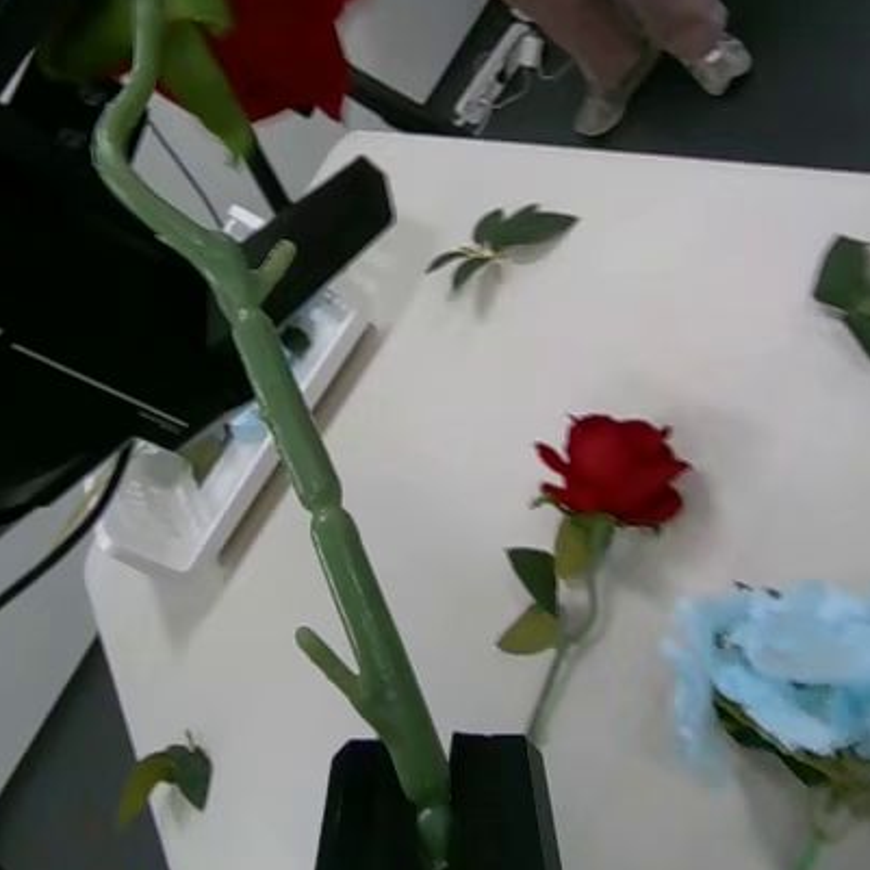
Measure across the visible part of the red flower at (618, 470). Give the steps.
Real size ≈ 8.0 cm
Opposite edges: (541, 458), (674, 479)
Size in the image = √((674 − 541)² + (479 − 458)²) = 135 px
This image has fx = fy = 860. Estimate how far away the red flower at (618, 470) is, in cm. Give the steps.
Distance = focal length × real size ÷ size in the image = 860 × 8.0 ÷ 135 = 51.0 cm
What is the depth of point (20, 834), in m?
2.617
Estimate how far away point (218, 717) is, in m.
0.777
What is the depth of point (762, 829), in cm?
40.3
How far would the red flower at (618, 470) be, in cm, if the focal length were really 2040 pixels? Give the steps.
Distance = focal length × real size ÷ size in the image = 2040 × 8.0 ÷ 135 = 120.9 cm
